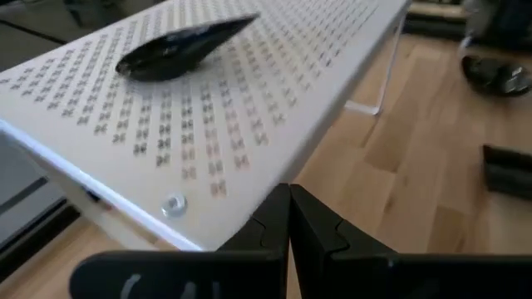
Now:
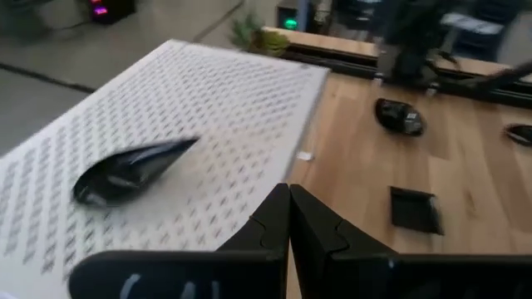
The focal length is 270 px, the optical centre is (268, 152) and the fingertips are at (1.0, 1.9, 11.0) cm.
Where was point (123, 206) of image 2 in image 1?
[163, 82]
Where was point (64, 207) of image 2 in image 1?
[109, 79]
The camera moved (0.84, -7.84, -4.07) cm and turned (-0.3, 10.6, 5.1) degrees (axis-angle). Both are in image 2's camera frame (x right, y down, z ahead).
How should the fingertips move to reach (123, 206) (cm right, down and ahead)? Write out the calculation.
Same point in image 1: (163, 82)
Lens distortion: small
Corrected for the turn = (163, 82) rotated by (0.3, -10.6, -5.1) degrees = (93, 86)
Shift in y = 86 - 206 = -120 px
Pixels from centre = 86 - 152 = -66 px
Depth = (focal length * move down - pixels from centre * move ahead) / shift = (270 * (-7.84) - (-66) * (-4.07)) / (-120) = (-2116.8 - 268.62) / (-120) = -2385.42 / (-120) = 19.9 cm
Right of the camera = (x - centre x) * depth / focal length = (123 - 268) * 19.9 / 270 = -10.7 cm
Down from the camera = (y - centre y) * depth / focal length = (206 - 152) * 19.9 / 270 = 4.0 cm
Offset = (right, down, depth) - fingertips = (-10.7, 4.0, 19.9) - (1.0, 1.9, 11.0) = (-11.7, 2.1, 8.9) cm
Would closing now pinch that exact spot? no
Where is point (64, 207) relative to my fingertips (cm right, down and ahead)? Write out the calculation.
Same point in image 1: (109, 79)
Lens distortion: small
Corrected for the turn = (109, 79) rotated by (0.3, -10.6, -5.1) degrees = (25, 86)
Shift in y = 86 - 207 = -121 px
Pixels from centre = 86 - 152 = -66 px
Depth = (focal length * move down - pixels from centre * move ahead) / shift = (270 * (-7.84) - (-66) * (-4.07)) / (-121) = (-2116.8 - 268.62) / (-121) = -2385.42 / (-121) = 19.7 cm
Right of the camera ≈ -15.0 cm
Down from the camera ≈ 4.1 cm
Offset = (right, down, depth) - fingertips = (-15.0, 4.1, 19.7) - (1.0, 1.9, 11.0) = (-16.0, 2.2, 8.7) cm
Would closing now pinch that exact spot? no
